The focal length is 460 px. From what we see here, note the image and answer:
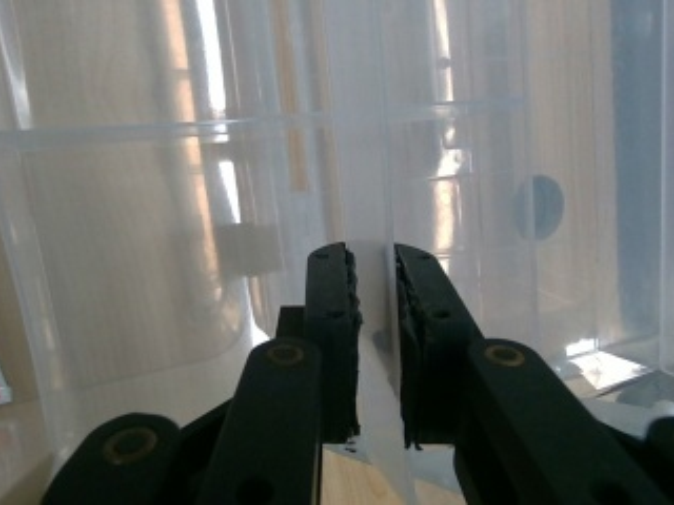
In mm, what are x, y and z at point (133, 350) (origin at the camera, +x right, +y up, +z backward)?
(-112, -54, -249)

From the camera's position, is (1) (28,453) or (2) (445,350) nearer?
(2) (445,350)

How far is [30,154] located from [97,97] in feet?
0.140

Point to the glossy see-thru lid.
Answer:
[203, 158]

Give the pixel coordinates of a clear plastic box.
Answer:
[474,158]

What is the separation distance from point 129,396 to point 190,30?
20.1cm

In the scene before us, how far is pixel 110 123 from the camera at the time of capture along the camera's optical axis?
0.749ft

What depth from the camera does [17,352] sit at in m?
0.231

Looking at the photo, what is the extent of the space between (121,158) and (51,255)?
0.198ft

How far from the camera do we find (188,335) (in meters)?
0.258

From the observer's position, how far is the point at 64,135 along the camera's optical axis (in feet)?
0.729

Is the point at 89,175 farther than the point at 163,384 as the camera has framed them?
No

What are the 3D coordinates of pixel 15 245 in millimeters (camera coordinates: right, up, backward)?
(-158, 4, -222)

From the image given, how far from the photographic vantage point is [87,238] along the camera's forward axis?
0.234 metres

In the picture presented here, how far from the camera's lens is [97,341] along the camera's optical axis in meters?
0.242

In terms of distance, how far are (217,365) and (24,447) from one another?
10.5 cm

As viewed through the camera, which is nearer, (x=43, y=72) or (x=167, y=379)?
(x=43, y=72)

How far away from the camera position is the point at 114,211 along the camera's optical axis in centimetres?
23.6

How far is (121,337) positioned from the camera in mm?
246
